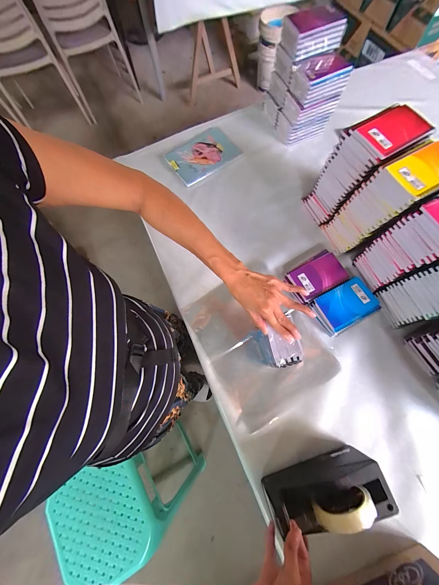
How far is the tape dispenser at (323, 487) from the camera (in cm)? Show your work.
Endpoints: (272, 520), (384, 477)
Actual size ≈ 21.0 cm
Apparent size = √((384 - 272)² + (520 - 477)²) = 120 px
Focal length ≈ 220 px
Distance from the camera = focal length · actual size / apparent size = 220 · 21.0 / 120 = 38.5 cm
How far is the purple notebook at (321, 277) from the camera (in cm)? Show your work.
Endpoints: (294, 293), (341, 265)
Actual size ≈ 14.1 cm
Apparent size = √((341 - 294)² + (293 - 265)²) = 55 px
Distance from the camera = focal length · actual size / apparent size = 220 · 14.1 / 55 = 56.4 cm
